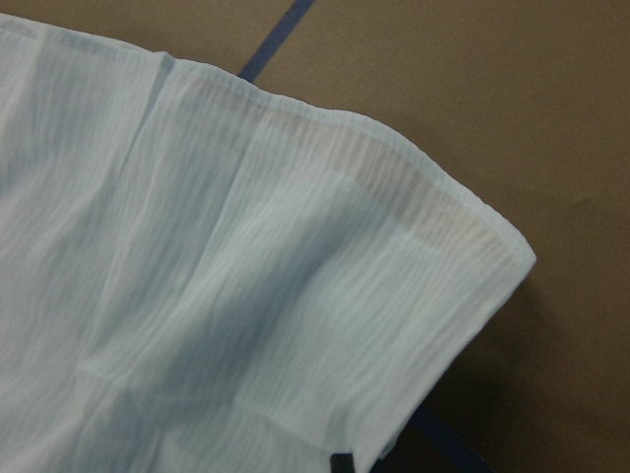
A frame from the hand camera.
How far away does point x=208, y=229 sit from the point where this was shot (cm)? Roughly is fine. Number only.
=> 22
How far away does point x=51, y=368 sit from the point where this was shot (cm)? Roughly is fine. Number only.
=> 23
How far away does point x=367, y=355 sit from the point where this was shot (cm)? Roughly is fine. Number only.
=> 18
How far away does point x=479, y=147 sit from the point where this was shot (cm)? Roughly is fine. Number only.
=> 19
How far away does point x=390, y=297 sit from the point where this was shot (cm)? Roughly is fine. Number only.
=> 18
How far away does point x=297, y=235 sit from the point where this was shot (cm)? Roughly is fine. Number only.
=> 19
